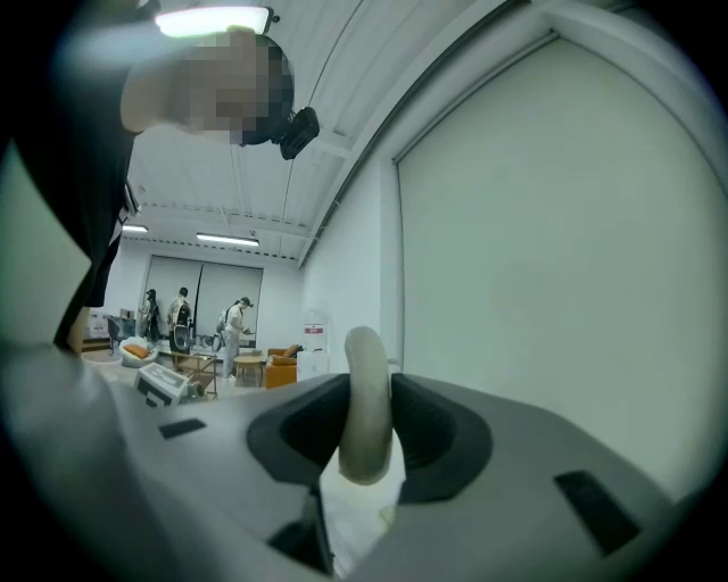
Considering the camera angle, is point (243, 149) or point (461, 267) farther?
point (243, 149)

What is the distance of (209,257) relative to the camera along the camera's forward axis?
3.764 m

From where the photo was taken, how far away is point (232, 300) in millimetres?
3930

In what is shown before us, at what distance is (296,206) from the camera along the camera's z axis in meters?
2.598

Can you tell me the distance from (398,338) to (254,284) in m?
4.665

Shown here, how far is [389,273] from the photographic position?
42.25 inches

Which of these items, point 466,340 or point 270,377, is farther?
point 270,377

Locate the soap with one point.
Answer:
[365,398]

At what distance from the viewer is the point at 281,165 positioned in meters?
1.781

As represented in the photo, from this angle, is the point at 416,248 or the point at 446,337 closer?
the point at 446,337

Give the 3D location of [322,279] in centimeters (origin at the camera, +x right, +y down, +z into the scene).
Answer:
(-63.3, -12.0, 240.3)

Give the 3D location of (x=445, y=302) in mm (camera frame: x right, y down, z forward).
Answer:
(379, 75, 784)

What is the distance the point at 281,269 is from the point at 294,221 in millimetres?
2026

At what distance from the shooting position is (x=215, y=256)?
12.611 ft

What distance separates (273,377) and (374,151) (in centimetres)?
294.6

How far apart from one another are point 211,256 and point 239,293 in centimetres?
139.5

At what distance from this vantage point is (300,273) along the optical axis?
4.786 metres

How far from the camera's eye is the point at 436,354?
2.546 feet
